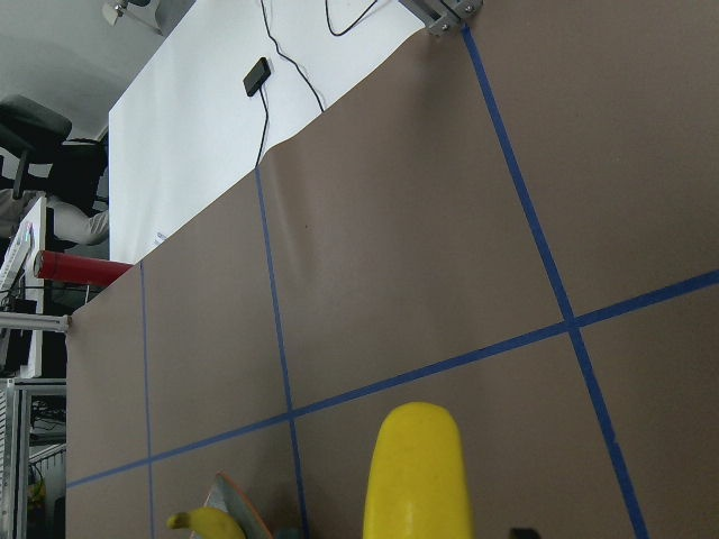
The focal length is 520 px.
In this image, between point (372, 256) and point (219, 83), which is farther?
point (219, 83)

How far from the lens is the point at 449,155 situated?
593mm

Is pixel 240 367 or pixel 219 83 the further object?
pixel 219 83

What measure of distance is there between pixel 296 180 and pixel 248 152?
1.118 ft

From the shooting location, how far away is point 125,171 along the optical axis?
1.50 m

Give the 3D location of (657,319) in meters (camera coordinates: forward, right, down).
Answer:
(0.427, 0.246, 0.043)

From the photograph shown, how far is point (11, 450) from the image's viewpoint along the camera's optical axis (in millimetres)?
1613

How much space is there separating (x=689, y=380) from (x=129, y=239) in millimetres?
1343

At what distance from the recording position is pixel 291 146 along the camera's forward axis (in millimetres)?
797

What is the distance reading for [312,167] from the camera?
0.75 m

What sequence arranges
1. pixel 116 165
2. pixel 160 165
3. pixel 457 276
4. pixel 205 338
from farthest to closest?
pixel 116 165, pixel 160 165, pixel 205 338, pixel 457 276

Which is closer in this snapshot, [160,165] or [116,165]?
[160,165]

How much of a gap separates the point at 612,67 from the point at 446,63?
19.6 cm

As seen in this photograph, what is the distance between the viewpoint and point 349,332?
2.158 ft

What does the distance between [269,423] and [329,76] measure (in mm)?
601

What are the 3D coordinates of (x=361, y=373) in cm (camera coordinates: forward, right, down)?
(63.5, 0.2, 13.0)

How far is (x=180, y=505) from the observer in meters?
0.86

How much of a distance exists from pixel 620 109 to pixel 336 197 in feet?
1.20

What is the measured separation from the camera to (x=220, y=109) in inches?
46.24

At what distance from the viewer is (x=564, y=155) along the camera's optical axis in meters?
0.50

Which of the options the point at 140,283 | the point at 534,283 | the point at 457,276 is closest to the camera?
the point at 534,283

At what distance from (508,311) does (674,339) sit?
146mm

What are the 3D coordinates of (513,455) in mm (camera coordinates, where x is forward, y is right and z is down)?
(492, 146, 179)
